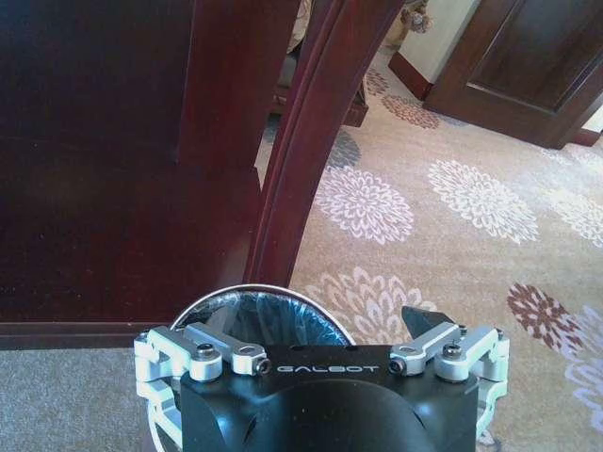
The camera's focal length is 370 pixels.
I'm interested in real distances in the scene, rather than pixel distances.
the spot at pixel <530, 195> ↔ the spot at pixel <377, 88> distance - 0.81 m
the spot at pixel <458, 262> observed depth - 0.99 m
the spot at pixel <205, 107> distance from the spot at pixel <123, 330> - 0.45 m
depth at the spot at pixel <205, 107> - 0.74 m
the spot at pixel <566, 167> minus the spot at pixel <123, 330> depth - 1.28 m
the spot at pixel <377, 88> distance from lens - 1.73 m
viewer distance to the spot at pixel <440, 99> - 1.73 m
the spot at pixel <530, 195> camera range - 1.44 m
